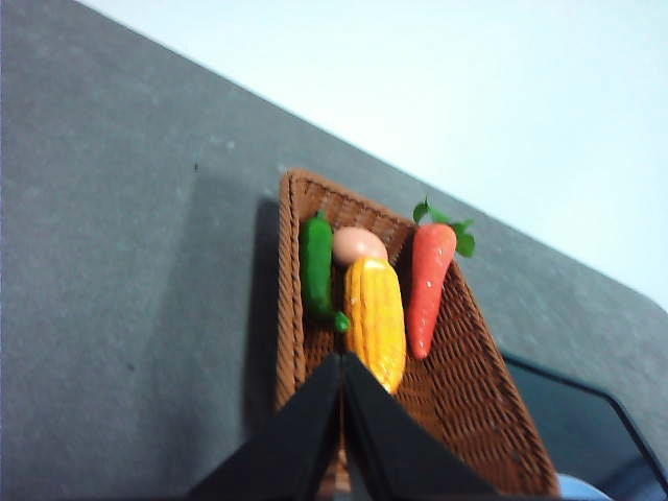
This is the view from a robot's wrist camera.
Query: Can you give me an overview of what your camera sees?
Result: A brown basket sits on a dark grey surface, holding a yellow corn cob, a red item with green leaves, long green pieces and a rounded pinkish item. A dark tray-like object and part of something blue are at the lower right. Your dark gripper reaches in from the bottom of the view.
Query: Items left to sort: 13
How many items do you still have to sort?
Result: I still have 13 items left to sort.
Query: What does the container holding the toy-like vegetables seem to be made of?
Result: Woven brown wicker
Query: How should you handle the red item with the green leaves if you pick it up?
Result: Grip it gently around its red body and avoid pulling on the leaves.
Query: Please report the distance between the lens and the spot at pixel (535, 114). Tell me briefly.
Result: The camera is 80.5 centimeters from the spot at pixel (535, 114).
